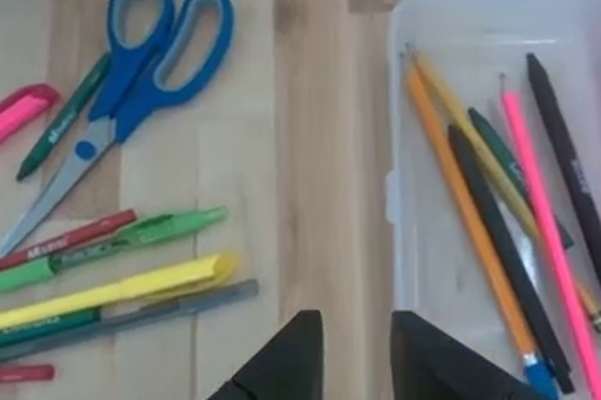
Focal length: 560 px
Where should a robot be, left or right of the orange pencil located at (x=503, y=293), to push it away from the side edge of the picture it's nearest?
Right

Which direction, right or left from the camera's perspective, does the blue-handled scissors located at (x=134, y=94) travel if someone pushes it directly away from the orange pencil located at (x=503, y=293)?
Left

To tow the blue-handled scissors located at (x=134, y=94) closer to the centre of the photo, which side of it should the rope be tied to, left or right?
Right

